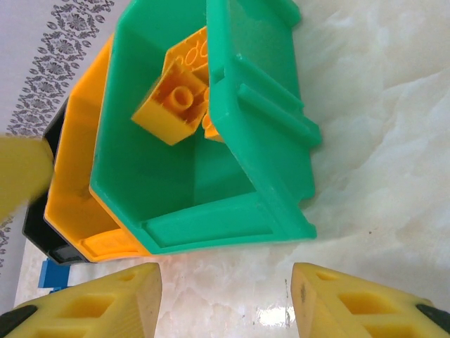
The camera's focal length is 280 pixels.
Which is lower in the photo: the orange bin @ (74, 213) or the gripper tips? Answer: the gripper tips
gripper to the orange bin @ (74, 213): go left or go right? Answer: left
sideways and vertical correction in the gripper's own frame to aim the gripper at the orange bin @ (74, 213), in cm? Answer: 14.6 to the left, 7.9 down
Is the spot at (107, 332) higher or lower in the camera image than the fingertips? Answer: lower
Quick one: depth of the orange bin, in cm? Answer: 26.6
